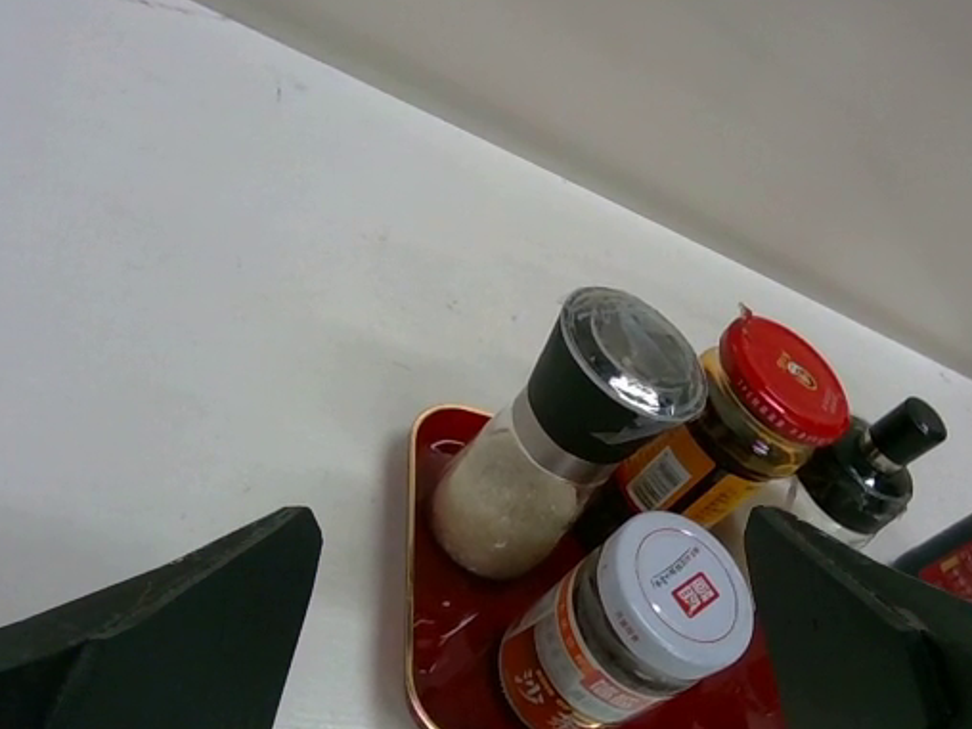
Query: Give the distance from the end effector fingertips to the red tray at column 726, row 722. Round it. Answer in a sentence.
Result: Measured at the fingertips, my distance to the red tray is 0.26 m.
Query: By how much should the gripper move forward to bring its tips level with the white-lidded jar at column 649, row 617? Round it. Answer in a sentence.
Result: Projected onto the approach axis, the distance from the fingertips to the white-lidded jar at column 649, row 617 comes to 0.03 m.
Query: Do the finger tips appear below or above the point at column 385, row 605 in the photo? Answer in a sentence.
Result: The finger tips appear above the point at column 385, row 605 in the photo.
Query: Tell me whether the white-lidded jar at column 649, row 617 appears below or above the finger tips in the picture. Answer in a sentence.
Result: The white-lidded jar at column 649, row 617 appears below the finger tips in the picture.
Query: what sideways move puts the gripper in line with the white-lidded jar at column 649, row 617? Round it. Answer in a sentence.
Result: Taken left-right from the claw, the white-lidded jar at column 649, row 617 is located 0.04 m to the right.
